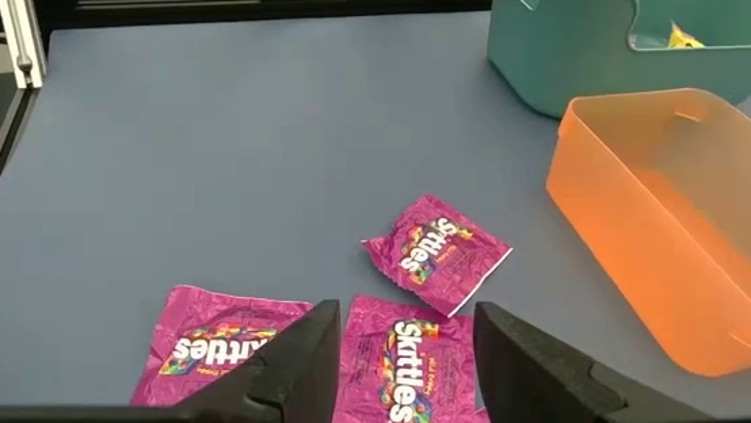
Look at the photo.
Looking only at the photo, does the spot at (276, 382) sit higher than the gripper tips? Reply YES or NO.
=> NO.
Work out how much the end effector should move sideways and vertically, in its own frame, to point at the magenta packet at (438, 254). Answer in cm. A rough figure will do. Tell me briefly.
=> Go 3 cm right and 5 cm down.
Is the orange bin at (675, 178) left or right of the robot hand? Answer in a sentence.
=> To line up with the orange bin, the gripper must shift right.
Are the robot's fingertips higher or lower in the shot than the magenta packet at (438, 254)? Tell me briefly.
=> The robot's fingertips are lower in the shot.
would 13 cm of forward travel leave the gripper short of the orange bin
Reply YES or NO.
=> YES
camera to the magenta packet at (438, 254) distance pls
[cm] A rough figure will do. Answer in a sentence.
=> The range from the camera to the magenta packet at (438, 254) is 28 cm.
